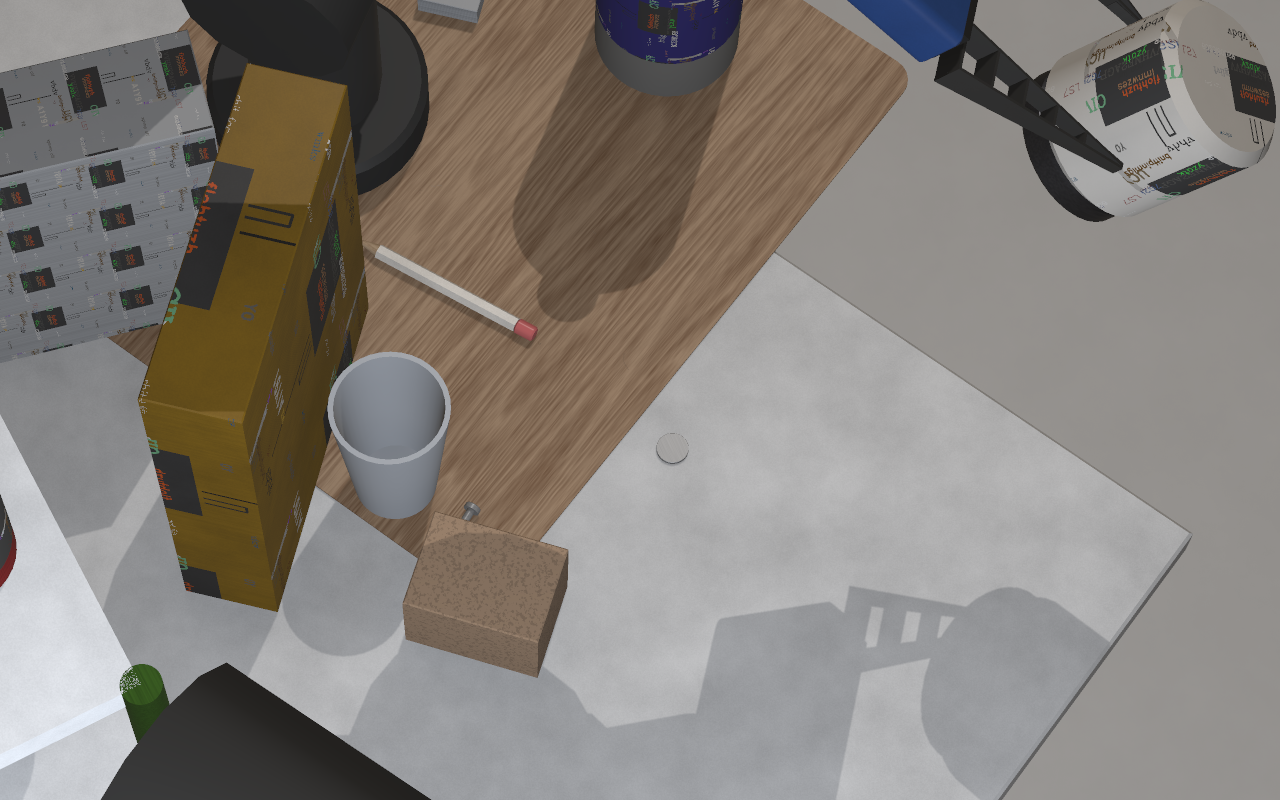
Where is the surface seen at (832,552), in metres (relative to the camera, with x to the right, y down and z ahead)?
(0.110, 0.087, 1.981)

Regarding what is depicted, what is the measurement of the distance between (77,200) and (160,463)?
168 mm

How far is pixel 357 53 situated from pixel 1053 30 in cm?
114.5

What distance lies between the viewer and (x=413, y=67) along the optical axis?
2059 mm

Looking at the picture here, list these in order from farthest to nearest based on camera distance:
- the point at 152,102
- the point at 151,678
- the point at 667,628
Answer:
the point at 667,628 > the point at 152,102 > the point at 151,678

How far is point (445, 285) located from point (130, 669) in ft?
1.851

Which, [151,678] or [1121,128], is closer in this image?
[151,678]

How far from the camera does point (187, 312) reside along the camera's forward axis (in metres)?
1.732

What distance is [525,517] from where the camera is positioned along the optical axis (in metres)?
1.983

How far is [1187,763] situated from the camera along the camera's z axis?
272.3cm

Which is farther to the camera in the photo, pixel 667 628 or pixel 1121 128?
pixel 667 628

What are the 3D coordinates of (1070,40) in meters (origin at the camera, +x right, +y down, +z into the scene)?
(0.370, -0.309, 2.984)

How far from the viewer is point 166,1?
211.4 centimetres

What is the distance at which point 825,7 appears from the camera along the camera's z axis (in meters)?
2.990

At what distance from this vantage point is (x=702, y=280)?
2.047 m

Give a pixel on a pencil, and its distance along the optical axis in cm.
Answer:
(452,290), 203.0 cm

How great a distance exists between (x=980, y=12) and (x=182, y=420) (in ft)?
4.636

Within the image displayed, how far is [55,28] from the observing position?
210.4 cm
